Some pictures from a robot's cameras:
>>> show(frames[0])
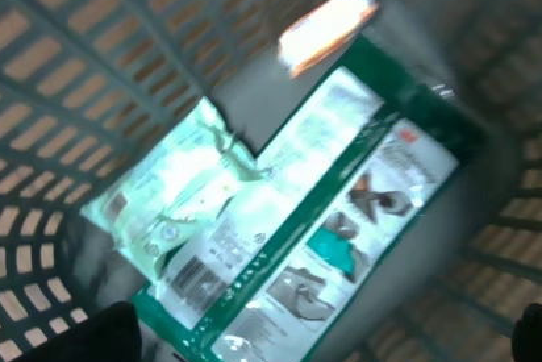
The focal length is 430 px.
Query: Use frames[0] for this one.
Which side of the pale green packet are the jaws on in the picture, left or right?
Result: Right
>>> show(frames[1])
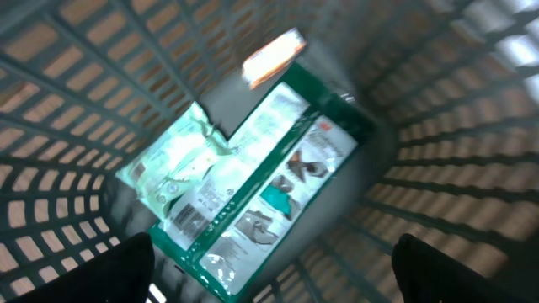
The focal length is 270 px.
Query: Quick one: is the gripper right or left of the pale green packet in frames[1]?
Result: Right
